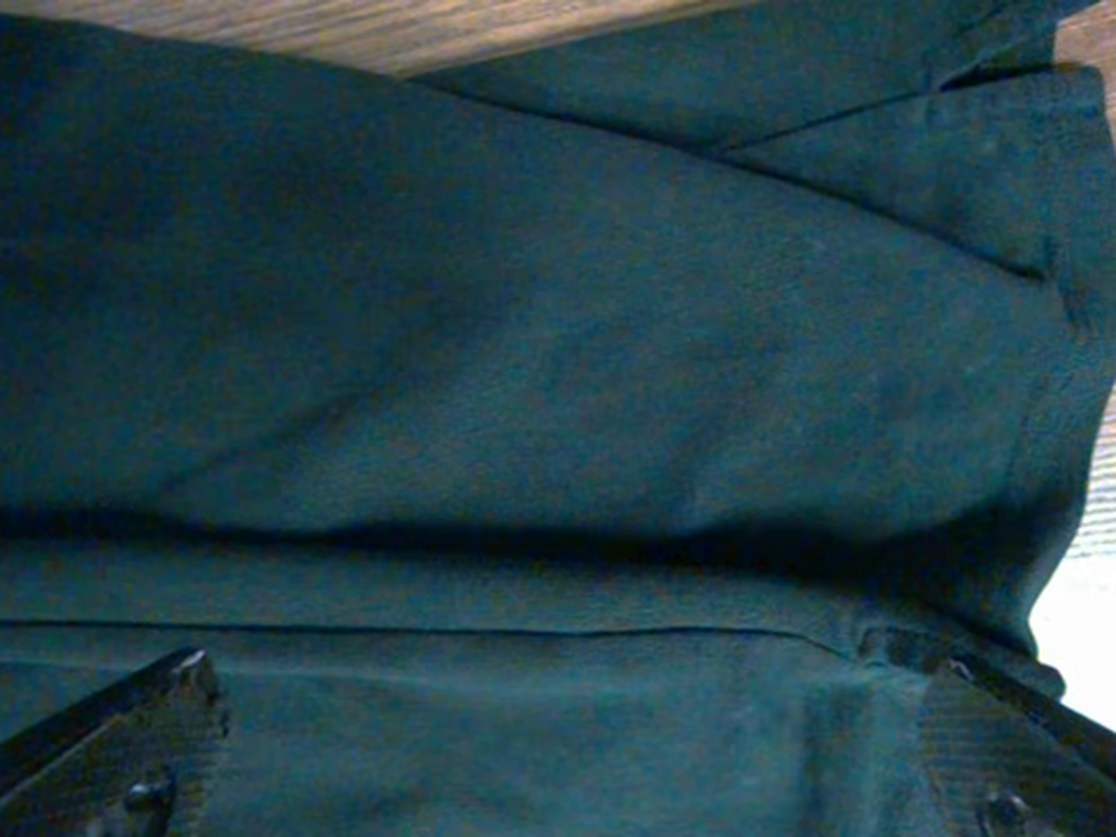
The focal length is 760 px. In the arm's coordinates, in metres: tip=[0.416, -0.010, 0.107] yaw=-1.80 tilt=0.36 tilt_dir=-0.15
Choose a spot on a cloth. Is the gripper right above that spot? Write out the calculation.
Cloth: at (514, 391)
Where the gripper would land: (587, 514)
Gap right in the image ≈ -0.020 m
Gap up in the image ≈ 0.033 m
Image right, in the arm's axes = (cos(yaw), sin(yaw)) = (cos(-1.80), sin(-1.80)) = (-0.227, -0.974)
Image up, in the arm's axes = (-sin(yaw), cos(yaw)) = (0.974, -0.227)
Move = gap right × image right + gap up × image up = -0.020 × (-0.227, -0.974) + 0.033 × (0.974, -0.227) = (0.037, 0.012) m
Goal = tip + move = (0.416, -0.010) + (0.037, 0.012) = (0.453, 0.002) m
Length of the move = √(0.037² + 0.012²) = 0.039 m
Lined up (within 0.02 m)? 0.039 ≥ 0.02, so no
